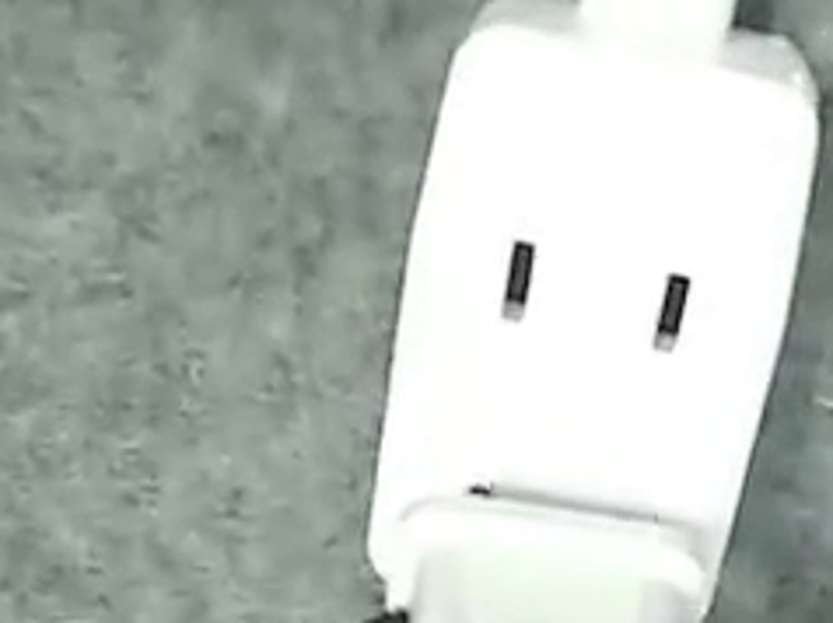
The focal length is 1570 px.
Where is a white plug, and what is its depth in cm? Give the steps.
Position in the image: (614, 208)
Endpoints: (391, 397), (748, 468)
Size in pixels = sqrt((748 - 391)^2 + (468 - 397)^2) = 364 px
Real size ≈ 2.9 cm
Distance from the camera = focal length * real size / size in pixels = 1570 * 2.9 / 364 = 12.5 cm
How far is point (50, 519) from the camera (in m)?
0.16
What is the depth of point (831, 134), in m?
0.14
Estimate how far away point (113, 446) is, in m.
0.15
